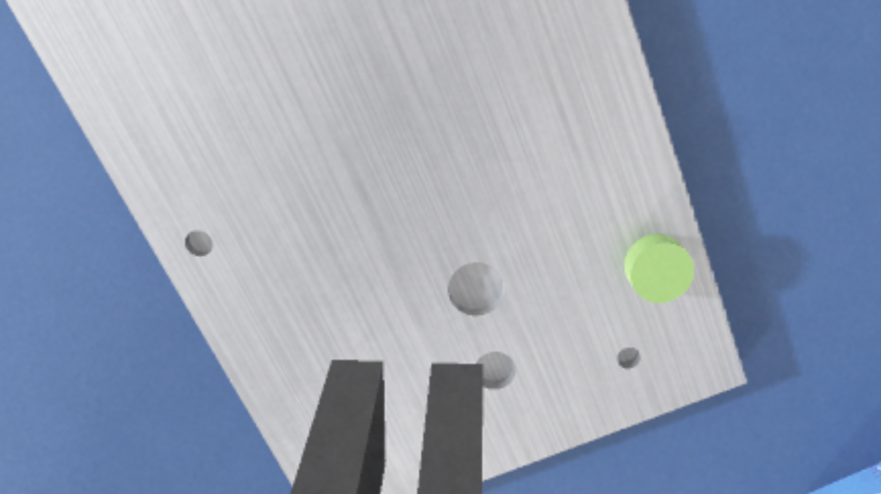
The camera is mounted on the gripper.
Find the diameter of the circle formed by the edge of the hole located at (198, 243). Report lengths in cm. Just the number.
0.6
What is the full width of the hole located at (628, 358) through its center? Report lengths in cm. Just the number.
0.6
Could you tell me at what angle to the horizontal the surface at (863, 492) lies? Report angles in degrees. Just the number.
90
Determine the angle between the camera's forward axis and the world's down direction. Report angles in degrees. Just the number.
18
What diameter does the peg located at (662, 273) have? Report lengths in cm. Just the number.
1.5
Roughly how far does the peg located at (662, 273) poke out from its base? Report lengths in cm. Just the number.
0.7
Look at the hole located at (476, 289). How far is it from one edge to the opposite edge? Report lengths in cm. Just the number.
1.4
